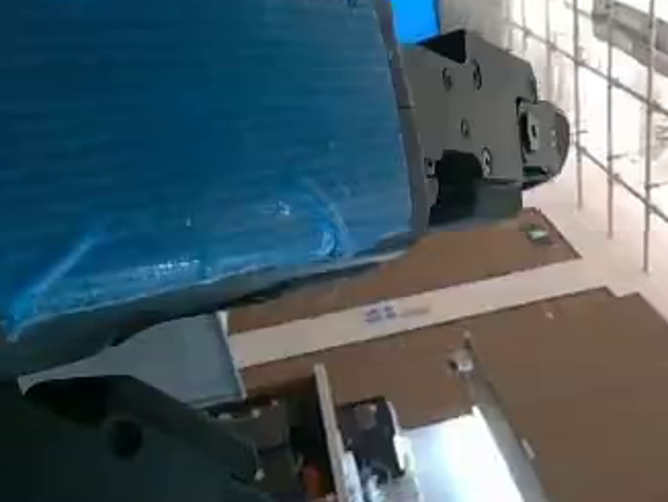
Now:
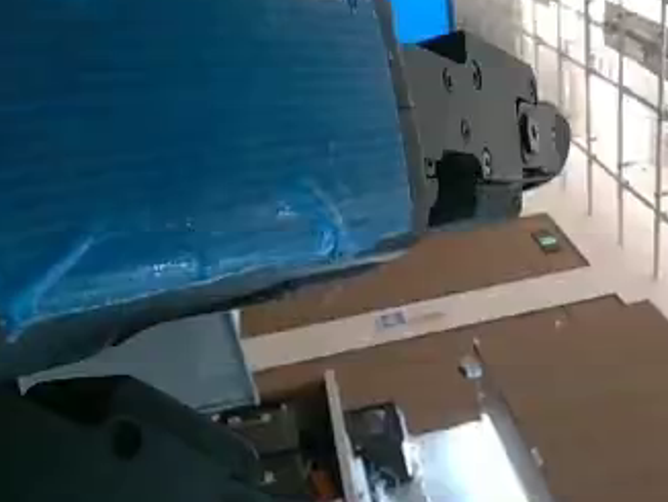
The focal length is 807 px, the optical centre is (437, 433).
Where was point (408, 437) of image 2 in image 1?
[400, 432]
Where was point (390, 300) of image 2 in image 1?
[381, 295]
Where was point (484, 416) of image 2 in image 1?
[475, 411]
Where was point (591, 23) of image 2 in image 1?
[579, 14]
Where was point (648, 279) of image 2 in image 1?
[638, 271]
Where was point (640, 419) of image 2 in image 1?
[631, 411]
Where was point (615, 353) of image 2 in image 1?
[606, 345]
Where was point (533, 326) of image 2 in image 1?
[524, 319]
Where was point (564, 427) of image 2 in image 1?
[556, 420]
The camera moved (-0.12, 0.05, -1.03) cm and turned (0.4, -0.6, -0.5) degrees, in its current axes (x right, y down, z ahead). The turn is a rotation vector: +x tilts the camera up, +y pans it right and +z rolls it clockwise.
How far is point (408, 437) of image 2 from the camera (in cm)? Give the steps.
Match in image 1: (400, 432)
Lens distortion: small
Corrected for the turn = (400, 432) rotated by (-0.4, 0.6, 0.5) degrees = (408, 437)
Shift in x = 408 - 408 = 0 px, too small to triangulate
Estimated depth ≈ 328.7 cm
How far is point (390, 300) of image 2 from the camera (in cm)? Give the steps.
Match in image 1: (381, 295)
Lens distortion: small
Corrected for the turn = (381, 295) rotated by (-0.4, 0.6, 0.5) degrees = (391, 300)
Shift in x = 391 - 390 = 1 px, too small to triangulate
Estimated depth ≈ 414.3 cm
